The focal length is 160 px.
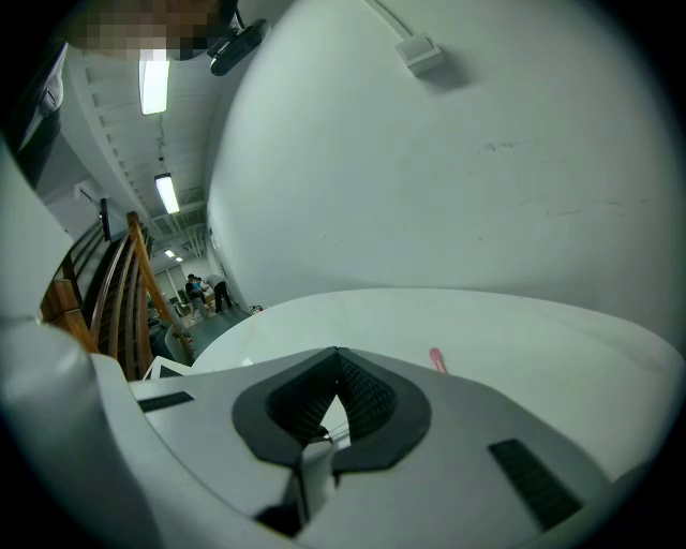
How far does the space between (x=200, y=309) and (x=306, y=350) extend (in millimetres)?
5180

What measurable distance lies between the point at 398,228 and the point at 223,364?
62.4cm

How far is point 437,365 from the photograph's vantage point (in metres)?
0.21

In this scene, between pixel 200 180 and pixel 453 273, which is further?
pixel 200 180

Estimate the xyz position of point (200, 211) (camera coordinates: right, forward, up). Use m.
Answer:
(-3.092, 2.807, 1.295)

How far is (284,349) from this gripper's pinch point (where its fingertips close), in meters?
0.33

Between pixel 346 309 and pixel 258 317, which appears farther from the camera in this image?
pixel 258 317

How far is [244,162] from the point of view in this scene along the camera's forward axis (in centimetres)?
85.5

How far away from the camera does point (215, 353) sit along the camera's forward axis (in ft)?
1.40

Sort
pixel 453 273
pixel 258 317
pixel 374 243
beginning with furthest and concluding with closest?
pixel 258 317 > pixel 374 243 > pixel 453 273

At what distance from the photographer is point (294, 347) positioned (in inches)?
14.43

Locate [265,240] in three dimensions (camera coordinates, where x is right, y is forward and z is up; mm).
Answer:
(-509, 1025, 200)

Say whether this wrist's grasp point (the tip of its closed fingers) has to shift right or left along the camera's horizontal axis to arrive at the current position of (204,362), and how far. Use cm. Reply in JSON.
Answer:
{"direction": "left", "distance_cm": 42.9}

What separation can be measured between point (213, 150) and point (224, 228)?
951 millimetres

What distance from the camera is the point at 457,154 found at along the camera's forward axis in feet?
0.85

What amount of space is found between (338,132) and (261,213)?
723 millimetres

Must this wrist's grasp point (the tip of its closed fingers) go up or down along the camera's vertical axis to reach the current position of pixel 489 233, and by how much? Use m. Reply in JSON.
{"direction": "up", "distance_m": 0.134}

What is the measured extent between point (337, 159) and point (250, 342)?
0.64 metres

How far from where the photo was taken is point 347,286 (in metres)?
0.65

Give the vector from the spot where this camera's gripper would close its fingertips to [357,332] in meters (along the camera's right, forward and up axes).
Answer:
(0.045, 0.250, -0.091)

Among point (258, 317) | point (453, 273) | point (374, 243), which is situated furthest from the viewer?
point (258, 317)

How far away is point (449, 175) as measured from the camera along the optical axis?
28.9 centimetres

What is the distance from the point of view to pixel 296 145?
53.6cm

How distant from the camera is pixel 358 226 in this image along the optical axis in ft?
1.68

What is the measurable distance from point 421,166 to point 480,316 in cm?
35.3

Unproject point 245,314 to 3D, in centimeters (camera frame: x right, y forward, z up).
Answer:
(-197.7, 303.5, -92.6)

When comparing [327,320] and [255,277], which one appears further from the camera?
[255,277]
